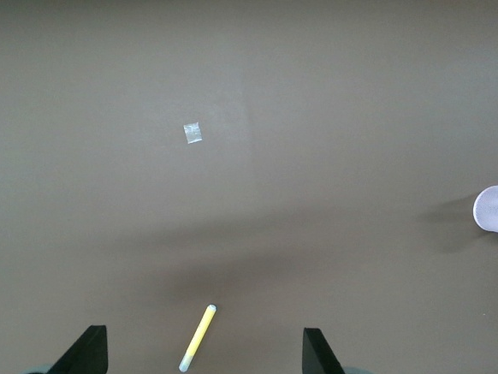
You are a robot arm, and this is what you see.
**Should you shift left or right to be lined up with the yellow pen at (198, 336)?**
left

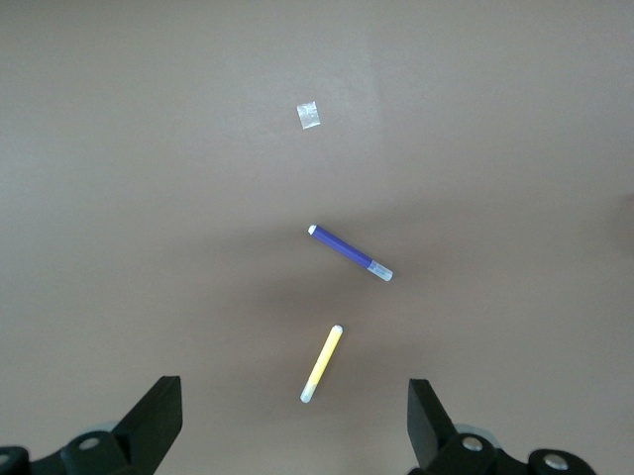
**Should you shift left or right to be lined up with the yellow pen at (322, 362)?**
right

